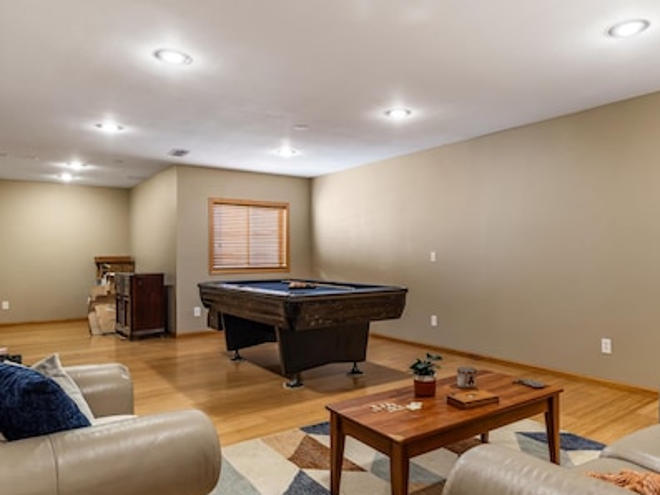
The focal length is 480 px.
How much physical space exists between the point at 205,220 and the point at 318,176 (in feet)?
6.12

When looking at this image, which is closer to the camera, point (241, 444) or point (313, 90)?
point (241, 444)

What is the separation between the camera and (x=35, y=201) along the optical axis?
8.26 metres

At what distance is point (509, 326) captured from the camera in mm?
4677

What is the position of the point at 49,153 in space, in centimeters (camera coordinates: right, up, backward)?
(-328, 111, -600)

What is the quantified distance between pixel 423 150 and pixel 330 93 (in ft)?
7.37

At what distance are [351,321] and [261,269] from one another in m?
3.47

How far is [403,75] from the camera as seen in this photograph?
3.31 meters

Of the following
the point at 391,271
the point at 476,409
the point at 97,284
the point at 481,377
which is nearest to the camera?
the point at 476,409

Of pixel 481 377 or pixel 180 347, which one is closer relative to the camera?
pixel 481 377

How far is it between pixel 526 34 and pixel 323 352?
9.90 feet

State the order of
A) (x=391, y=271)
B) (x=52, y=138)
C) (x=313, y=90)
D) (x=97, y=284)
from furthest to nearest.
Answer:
1. (x=97, y=284)
2. (x=391, y=271)
3. (x=52, y=138)
4. (x=313, y=90)

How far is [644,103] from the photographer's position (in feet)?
11.9

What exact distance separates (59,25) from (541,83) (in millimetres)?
3065

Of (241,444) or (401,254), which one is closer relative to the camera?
(241,444)

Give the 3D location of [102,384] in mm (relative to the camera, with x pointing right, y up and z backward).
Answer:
(-1011, -616, -2261)

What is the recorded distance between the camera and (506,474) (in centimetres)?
112

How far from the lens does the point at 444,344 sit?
546cm

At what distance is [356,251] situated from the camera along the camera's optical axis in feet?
22.3

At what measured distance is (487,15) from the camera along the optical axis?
8.03 ft

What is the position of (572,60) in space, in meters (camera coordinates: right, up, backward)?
(1.57, 1.21, -2.97)

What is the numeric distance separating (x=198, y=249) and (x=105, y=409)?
15.1ft

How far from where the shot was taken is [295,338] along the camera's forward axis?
13.7 feet
